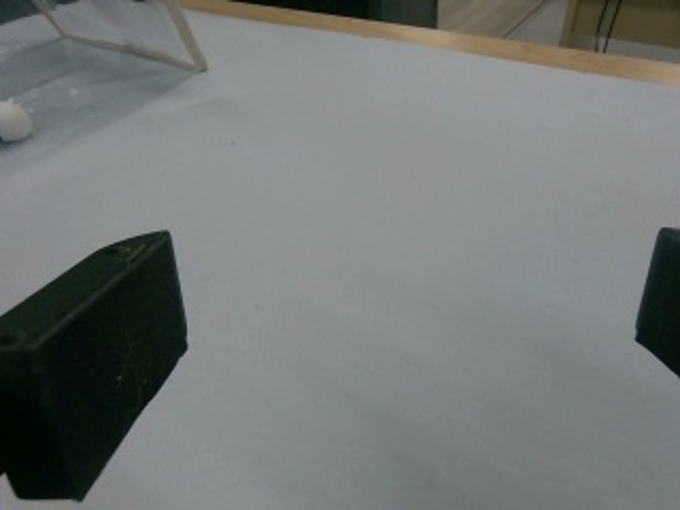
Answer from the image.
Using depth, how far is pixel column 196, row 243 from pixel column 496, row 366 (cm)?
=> Best guess: 16.0 cm.
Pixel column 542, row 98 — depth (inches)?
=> Around 12.6 in.
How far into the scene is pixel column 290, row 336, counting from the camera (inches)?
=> It's roughly 7.7 in from the lens.
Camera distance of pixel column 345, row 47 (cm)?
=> It's about 42.2 cm away.
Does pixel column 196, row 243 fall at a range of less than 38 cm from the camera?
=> Yes
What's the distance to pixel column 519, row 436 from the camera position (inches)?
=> The camera is 6.0 in from pixel column 519, row 436.
